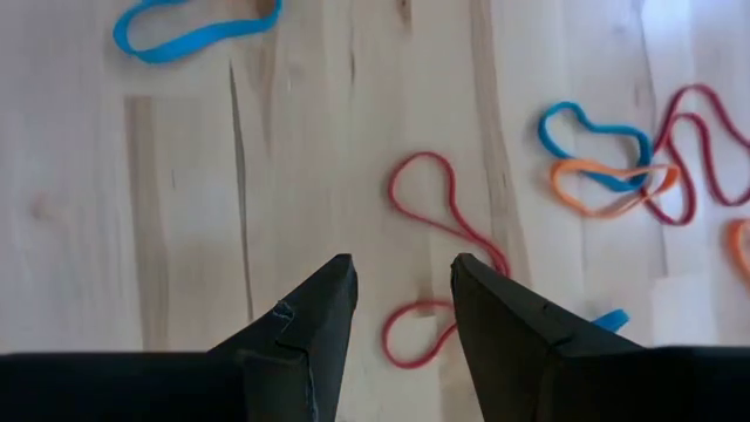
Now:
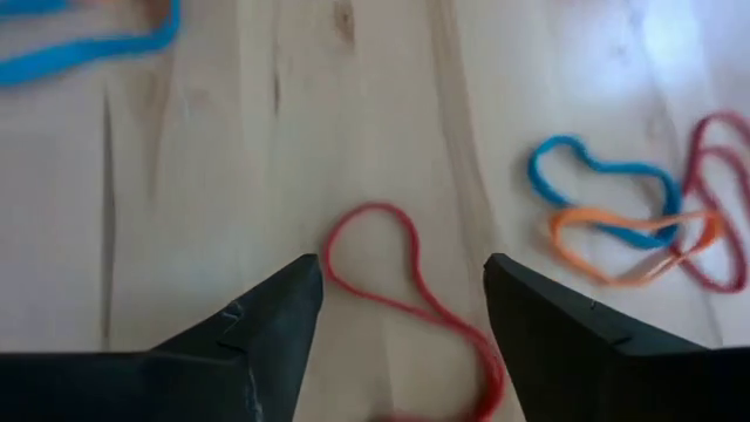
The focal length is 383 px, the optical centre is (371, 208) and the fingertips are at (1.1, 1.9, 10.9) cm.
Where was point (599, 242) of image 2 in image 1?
[586, 185]
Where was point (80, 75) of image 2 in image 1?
[212, 51]
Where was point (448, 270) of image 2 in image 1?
[475, 201]
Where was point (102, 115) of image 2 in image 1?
[229, 82]
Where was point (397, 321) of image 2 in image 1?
[439, 235]
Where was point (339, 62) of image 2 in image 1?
[399, 42]
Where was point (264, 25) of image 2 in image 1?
[342, 10]
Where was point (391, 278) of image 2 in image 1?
[435, 206]
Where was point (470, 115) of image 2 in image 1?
[497, 84]
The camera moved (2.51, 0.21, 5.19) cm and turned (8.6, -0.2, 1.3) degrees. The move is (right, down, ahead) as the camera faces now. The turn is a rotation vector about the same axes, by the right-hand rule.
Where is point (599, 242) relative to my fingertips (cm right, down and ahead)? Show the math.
Match in image 1: (586, 185)
Lens distortion: small
Without the rotation = (586, 185) rotated by (-8.6, 0.2, -1.3) degrees = (588, 238)
Disparity in x = 588 - 599 = -11 px
Pixels from centre = 588 - 371 = 217 px
Depth = (focal length · move right - pixels from centre · move ahead) / disparity = (383 · 2.51 - 217 · 5.19) / (-11) = (961.33 - 1126.23) / (-11) = -164.9 / (-11) = 15.0 cm
Right of the camera = (x - centre x) · depth / focal length = (599 - 371) · 15.0 / 383 = 8.9 cm
Down from the camera = (y - centre y) · depth / focal length = (242 - 208) · 15.0 / 383 = 1.3 cm
Offset = (right, down, depth) - fingertips = (8.9, 1.3, 15.0) - (1.1, 1.9, 10.9) = (7.8, -0.6, 4.1) cm
Between the fingers? no
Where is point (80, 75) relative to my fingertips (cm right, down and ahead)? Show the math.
Match in image 1: (212, 51)
Lens distortion: small
Without the rotation = (212, 51) rotated by (-8.6, 0.2, -1.3) degrees = (218, 118)
Disparity in x = 218 - 80 = 138 px
Pixels from centre = 218 - 371 = -153 px
Depth = (focal length · move right - pixels from centre · move ahead) / disparity = (383 · 2.51 - (-153) · 5.19) / 138 = (961.33 - (-794.07)) / 138 = 1755.4 / 138 = 12.7 cm
Right of the camera ≈ -9.8 cm
Down from the camera ≈ -4.5 cm
Offset = (right, down, depth) - fingertips = (-9.8, -4.5, 12.7) - (1.1, 1.9, 10.9) = (-10.9, -6.4, 1.8) cm
Between the fingers? no
